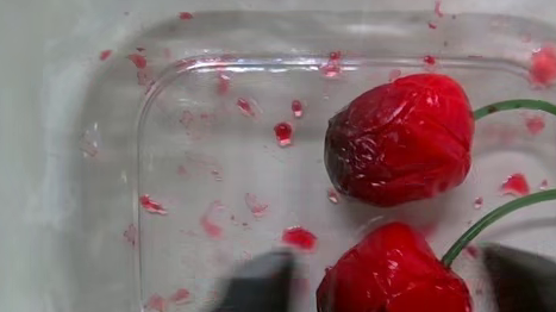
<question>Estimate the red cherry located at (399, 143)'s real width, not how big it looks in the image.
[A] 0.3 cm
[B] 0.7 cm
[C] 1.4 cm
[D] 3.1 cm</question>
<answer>[D] 3.1 cm</answer>
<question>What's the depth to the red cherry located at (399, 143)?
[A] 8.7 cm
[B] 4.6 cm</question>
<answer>[A] 8.7 cm</answer>
